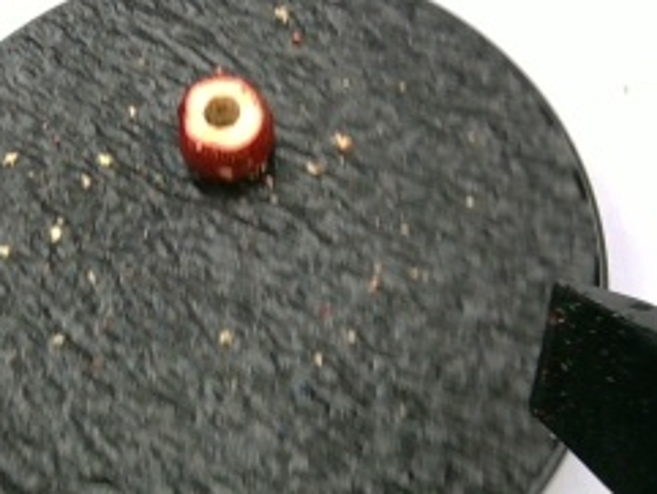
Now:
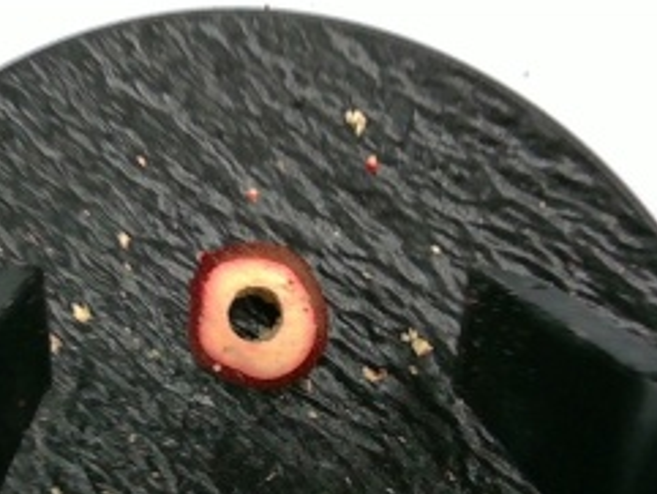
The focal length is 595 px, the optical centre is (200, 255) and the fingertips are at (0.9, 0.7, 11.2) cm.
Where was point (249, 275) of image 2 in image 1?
[216, 89]
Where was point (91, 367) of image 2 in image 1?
[110, 191]
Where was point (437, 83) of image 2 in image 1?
out of view
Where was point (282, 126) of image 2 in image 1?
[232, 27]
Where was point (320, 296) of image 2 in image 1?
[268, 108]
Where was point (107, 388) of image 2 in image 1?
[123, 204]
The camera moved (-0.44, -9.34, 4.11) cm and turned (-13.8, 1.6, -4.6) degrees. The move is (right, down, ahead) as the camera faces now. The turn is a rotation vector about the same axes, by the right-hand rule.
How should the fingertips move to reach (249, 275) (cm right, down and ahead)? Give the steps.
Same point in image 1: (216, 89)
Lens distortion: small
Corrected for the turn = (216, 89) rotated by (13.8, -1.6, 4.6) degrees = (221, -78)
Disparity in y = -78 - 275 = -353 px
Pixels from centre = -78 - 255 = -333 px
Depth = (focal length × move down - pixels from centre × move ahead) / disparity = (595 × (-9.34) - (-333) × 4.11) / (-353) = (-5557.3 - (-1368.63)) / (-353) = -4188.67 / (-353) = 11.9 cm
Right of the camera = (x - centre x) × depth / focal length = (249 - 200) × 11.9 / 595 = 1.0 cm
Down from the camera = (y - centre y) × depth / focal length = (275 - 255) × 11.9 / 595 = 0.4 cm
Offset = (right, down, depth) - fingertips = (1.0, 0.4, 11.9) - (0.9, 0.7, 11.2) = (0.1, -0.3, 0.7) cm
If I closed now, would that point be between the fingertips? maybe
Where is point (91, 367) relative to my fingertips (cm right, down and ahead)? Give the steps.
Same point in image 1: (110, 191)
Lens distortion: small
Corrected for the turn = (110, 191) rotated by (13.8, -1.6, 4.6) degrees = (99, 30)
Disparity in y = 30 - 367 = -337 px
Pixels from centre = 30 - 255 = -225 px
Depth = (focal length × move down - pixels from centre × move ahead) / disparity = (595 × (-9.34) - (-225) × 4.11) / (-337) = (-5557.3 - (-924.75)) / (-337) = -4632.55 / (-337) = 13.7 cm
Right of the camera = (x - centre x) × depth / focal length = (91 - 200) × 13.7 / 595 = -2.5 cm
Down from the camera = (y - centre y) × depth / focal length = (367 - 255) × 13.7 / 595 = 2.6 cm
Offset = (right, down, depth) - fingertips = (-2.5, 2.6, 13.7) - (0.9, 0.7, 11.2) = (-3.4, 1.9, 2.5) cm
If I closed now, would that point be between the fingertips? no
